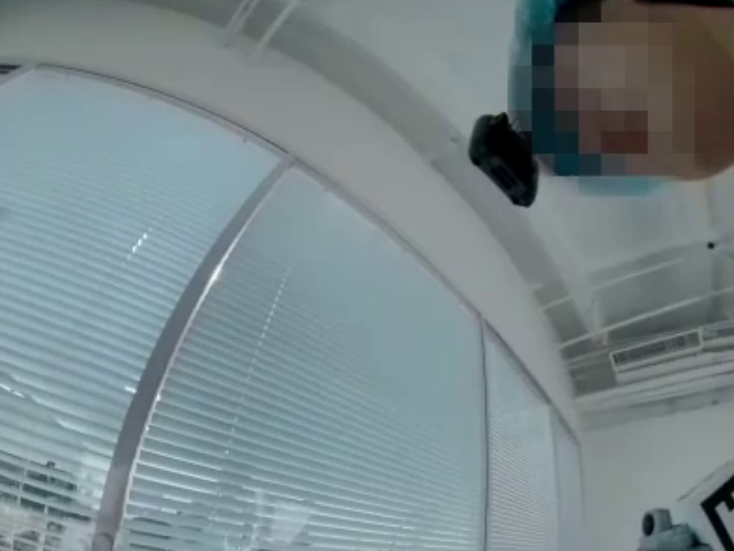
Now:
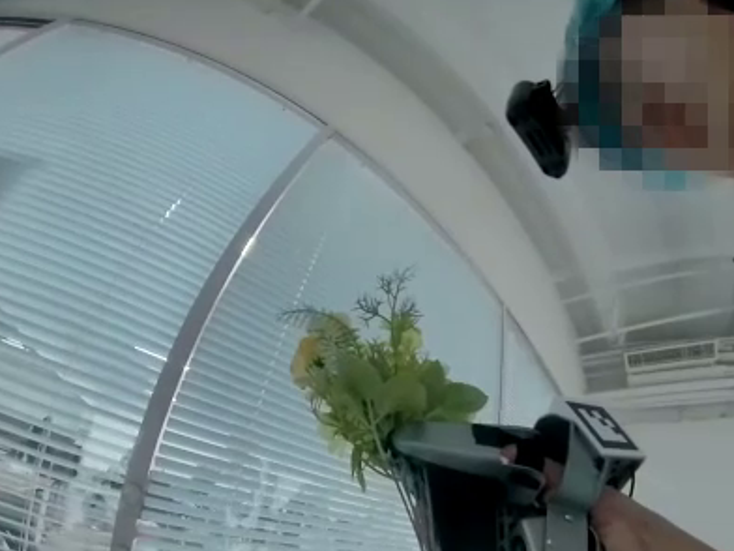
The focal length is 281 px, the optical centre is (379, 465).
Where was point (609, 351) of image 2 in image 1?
[594, 352]
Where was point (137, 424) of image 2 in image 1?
[109, 458]
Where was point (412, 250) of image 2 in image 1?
[385, 268]
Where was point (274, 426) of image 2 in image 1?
[249, 454]
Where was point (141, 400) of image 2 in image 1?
[115, 434]
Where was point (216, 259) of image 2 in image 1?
[182, 290]
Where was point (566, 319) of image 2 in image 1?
[547, 325]
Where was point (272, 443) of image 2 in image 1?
[248, 471]
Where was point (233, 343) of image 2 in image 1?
[203, 373]
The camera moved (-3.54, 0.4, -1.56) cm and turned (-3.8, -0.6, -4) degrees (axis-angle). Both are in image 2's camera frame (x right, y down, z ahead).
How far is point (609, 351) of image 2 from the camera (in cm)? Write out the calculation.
Same point in image 1: (594, 352)
Lens distortion: too large to triangulate
Depth: about 244.8 cm
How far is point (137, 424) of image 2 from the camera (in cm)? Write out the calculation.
Same point in image 1: (109, 458)
Lens distortion: too large to triangulate
Depth: about 35.7 cm
